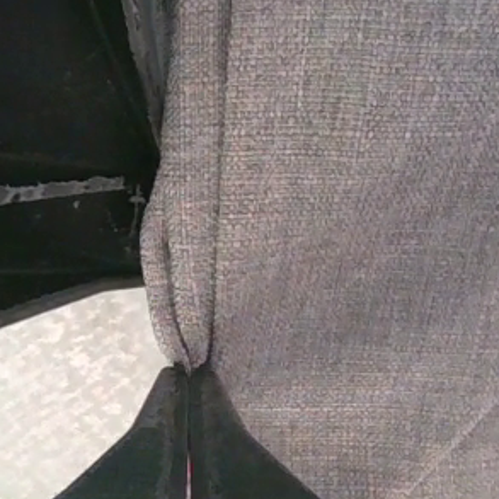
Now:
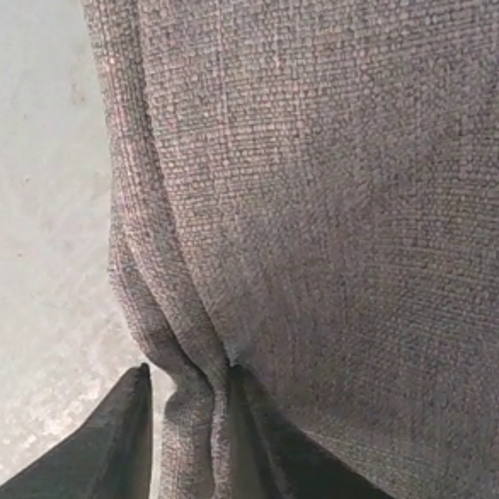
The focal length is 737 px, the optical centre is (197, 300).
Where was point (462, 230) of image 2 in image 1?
[459, 200]
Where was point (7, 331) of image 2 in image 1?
out of view
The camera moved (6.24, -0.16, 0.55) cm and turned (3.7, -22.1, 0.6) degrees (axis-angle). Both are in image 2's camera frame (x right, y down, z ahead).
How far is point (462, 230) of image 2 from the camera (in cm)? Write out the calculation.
Match in image 1: (459, 200)
Lens distortion: small
With the camera's turn undone = (459, 200) rotated by (-3.7, 22.1, -0.6) degrees = (848, 224)
Shift in x = 848 - 462 = 386 px
Pixels from centre = 848 - 197 = 651 px
Depth = (focal length · move right - pixels from centre · move ahead) / shift = (737 · 6.24 - 651 · 0.55) / 386 = (4598.88 - 358.05) / 386 = 4240.83 / 386 = 11.0 cm
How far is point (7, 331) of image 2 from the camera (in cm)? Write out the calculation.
Match in image 1: out of view, so can't triangulate
Depth by eye ≈ 18.7 cm
